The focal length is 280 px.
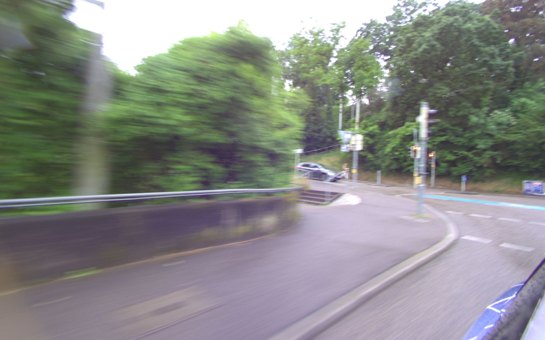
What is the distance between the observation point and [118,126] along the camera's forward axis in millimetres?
4107

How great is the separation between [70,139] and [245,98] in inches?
109

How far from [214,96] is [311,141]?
37.8 meters

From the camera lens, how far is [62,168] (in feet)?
15.7

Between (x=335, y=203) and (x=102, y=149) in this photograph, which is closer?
(x=102, y=149)

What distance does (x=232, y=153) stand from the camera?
6225mm

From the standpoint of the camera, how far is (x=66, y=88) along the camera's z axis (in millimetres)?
4035

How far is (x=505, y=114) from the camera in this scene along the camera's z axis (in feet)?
79.5

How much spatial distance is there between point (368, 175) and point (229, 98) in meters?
29.6

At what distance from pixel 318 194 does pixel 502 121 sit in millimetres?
22003

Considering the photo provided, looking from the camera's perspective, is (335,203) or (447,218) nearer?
(447,218)

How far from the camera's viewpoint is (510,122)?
80.9ft

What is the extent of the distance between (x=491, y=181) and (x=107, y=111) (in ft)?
99.5

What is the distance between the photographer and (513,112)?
82.0 ft

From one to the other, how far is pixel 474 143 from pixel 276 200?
1084 inches

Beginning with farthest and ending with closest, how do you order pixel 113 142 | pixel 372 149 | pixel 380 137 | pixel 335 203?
1. pixel 372 149
2. pixel 380 137
3. pixel 335 203
4. pixel 113 142

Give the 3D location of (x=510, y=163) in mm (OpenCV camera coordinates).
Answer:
(21662, -545, 26323)

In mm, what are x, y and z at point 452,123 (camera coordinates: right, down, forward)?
(16722, -4180, 26720)

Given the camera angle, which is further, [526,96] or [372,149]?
[372,149]

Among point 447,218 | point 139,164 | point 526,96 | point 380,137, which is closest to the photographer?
point 139,164

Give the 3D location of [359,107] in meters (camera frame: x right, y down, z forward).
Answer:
(10.32, -7.16, 33.72)

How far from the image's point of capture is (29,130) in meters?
4.24

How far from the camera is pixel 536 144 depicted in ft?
73.2
